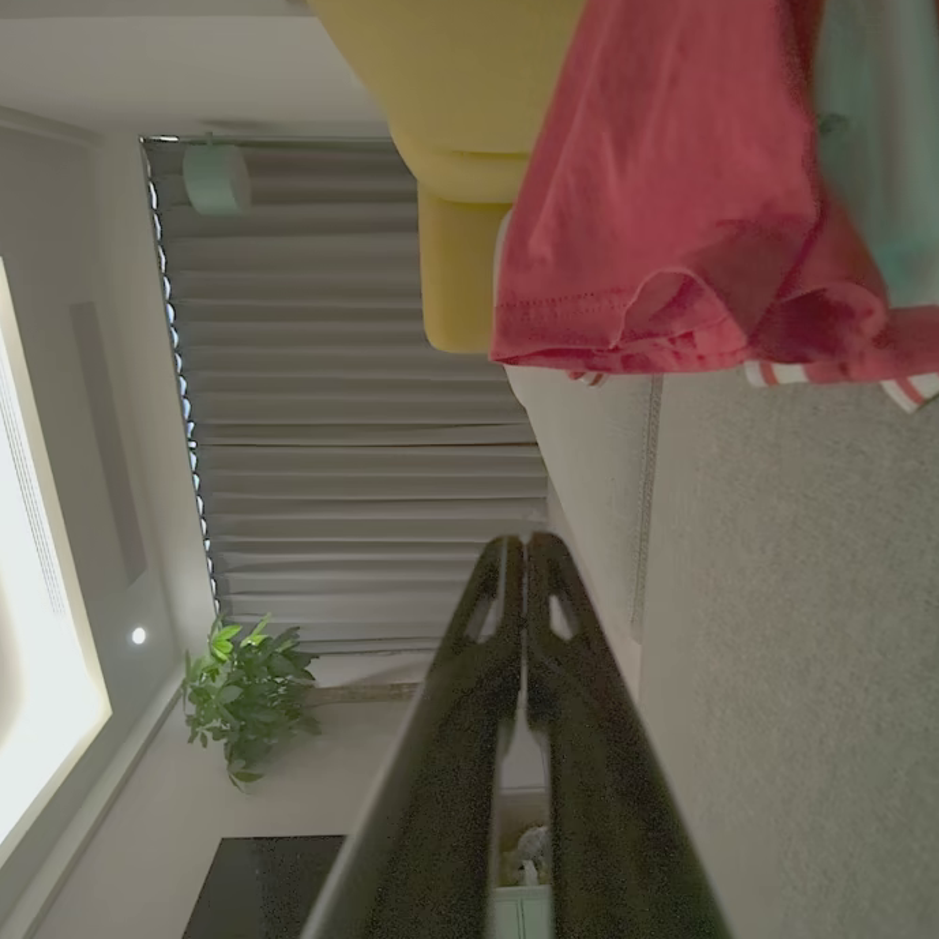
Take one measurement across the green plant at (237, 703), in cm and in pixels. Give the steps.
Real size ≈ 70.6 cm
Edge pixels: (190, 741), (304, 652)
Size in pixels = √((304 - 190)² + (741 - 652)²) = 145 px
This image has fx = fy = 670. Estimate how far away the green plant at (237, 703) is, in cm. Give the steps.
Distance = focal length · real size / size in pixels = 670 · 70.6 / 145 = 326.2 cm
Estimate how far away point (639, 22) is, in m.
0.164
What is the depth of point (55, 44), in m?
1.667
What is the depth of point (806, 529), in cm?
21.0
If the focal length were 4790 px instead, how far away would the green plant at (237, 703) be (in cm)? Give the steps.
Distance = focal length · real size / size in pixels = 4790 · 70.6 / 145 = 2332.2 cm
